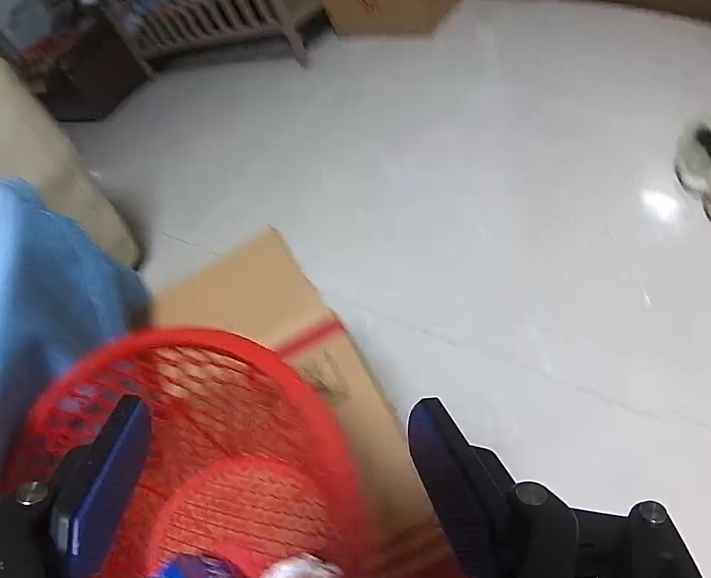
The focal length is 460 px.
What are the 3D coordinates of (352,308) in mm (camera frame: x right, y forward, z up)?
(-6, 940, -40)

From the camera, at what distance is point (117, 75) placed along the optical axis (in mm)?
2179

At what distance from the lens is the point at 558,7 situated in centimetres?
145.0

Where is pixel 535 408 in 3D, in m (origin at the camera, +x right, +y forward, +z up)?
(0.305, 0.702, -0.196)

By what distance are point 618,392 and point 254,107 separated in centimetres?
153.4

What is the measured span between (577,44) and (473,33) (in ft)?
1.332

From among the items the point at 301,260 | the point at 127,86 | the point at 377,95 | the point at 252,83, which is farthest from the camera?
the point at 127,86

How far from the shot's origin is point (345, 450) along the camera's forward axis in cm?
18.3

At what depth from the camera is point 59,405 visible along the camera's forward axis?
9.44 inches

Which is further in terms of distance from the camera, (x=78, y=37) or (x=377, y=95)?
(x=78, y=37)

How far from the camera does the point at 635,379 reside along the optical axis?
669 mm

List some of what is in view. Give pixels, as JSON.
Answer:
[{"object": "red mesh basket", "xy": [194, 388]}]

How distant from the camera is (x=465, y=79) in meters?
1.323

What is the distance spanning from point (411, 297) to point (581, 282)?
0.347 meters

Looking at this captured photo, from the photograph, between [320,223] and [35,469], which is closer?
[35,469]

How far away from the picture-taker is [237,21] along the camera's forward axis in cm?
164.5

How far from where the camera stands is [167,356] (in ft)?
0.839

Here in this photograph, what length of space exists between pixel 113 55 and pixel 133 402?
2.763 metres
